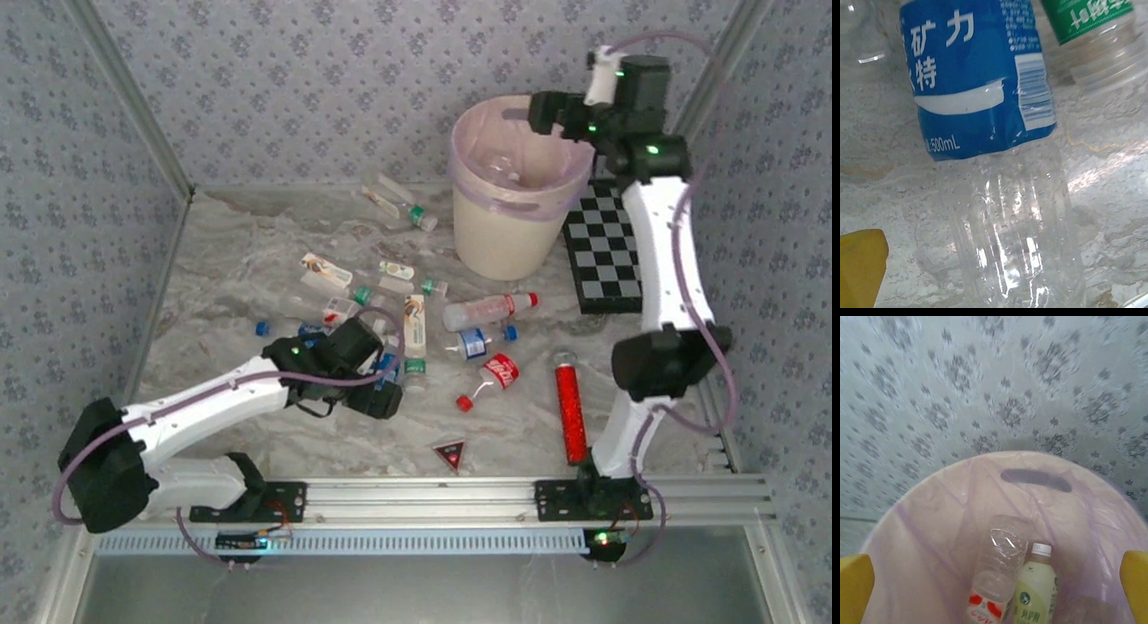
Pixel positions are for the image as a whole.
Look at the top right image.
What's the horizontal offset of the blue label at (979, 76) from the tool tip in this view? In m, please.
Maybe 0.017 m to the left.
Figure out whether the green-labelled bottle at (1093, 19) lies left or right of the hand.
Pretty sure it's right.
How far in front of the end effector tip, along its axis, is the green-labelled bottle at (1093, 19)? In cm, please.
About 7.2 cm along the axis.
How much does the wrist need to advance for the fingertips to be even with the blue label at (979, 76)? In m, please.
Looks like 0.037 m.
